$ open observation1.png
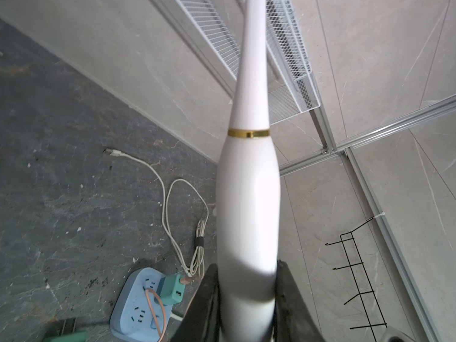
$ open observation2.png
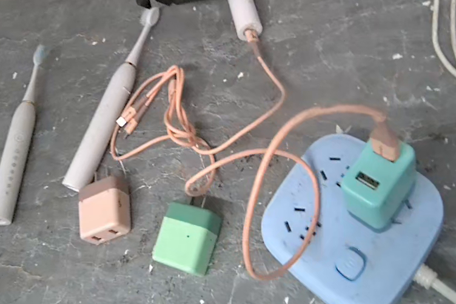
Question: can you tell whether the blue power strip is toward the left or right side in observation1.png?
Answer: left

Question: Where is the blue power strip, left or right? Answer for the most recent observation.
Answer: right

